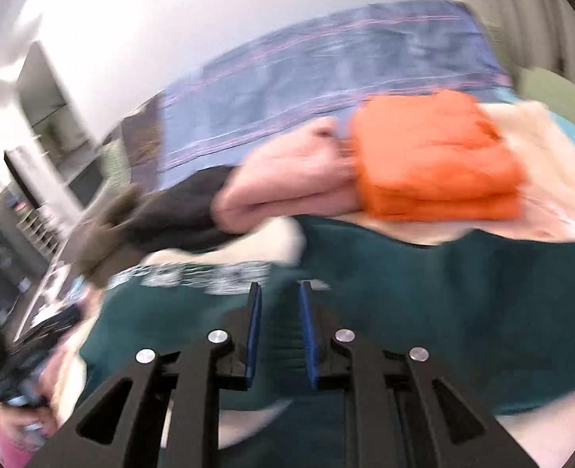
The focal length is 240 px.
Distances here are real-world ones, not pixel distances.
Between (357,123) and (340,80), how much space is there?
0.517 m

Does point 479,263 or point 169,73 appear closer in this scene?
point 479,263

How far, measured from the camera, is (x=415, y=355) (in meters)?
0.063

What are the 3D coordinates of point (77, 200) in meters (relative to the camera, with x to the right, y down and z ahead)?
(-2.625, -0.406, 2.198)

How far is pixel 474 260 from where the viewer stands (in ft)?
0.589

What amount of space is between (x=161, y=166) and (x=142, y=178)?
258 millimetres

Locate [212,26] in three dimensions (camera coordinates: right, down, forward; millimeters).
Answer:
(-349, -972, 795)

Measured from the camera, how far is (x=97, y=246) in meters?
0.435

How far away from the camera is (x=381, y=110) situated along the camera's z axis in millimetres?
381

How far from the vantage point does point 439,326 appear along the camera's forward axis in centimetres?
16.0

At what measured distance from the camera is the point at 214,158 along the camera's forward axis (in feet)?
3.036

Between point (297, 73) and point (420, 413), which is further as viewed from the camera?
point (297, 73)

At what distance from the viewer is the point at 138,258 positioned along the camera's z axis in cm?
46.1

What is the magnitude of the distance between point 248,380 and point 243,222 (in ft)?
1.064

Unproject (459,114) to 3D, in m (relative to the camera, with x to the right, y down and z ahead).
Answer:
(0.272, -0.185, 0.278)

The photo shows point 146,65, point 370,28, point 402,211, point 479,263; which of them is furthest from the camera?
point 146,65

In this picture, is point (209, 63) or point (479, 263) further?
point (209, 63)

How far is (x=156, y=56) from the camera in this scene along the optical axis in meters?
0.911

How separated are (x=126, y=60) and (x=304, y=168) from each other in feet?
4.839

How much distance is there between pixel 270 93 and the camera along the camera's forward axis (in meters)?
0.847

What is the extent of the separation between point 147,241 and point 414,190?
45.4 cm

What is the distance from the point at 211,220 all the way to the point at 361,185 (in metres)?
0.246

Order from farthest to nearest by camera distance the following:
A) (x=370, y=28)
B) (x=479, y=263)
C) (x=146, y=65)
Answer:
(x=146, y=65), (x=370, y=28), (x=479, y=263)
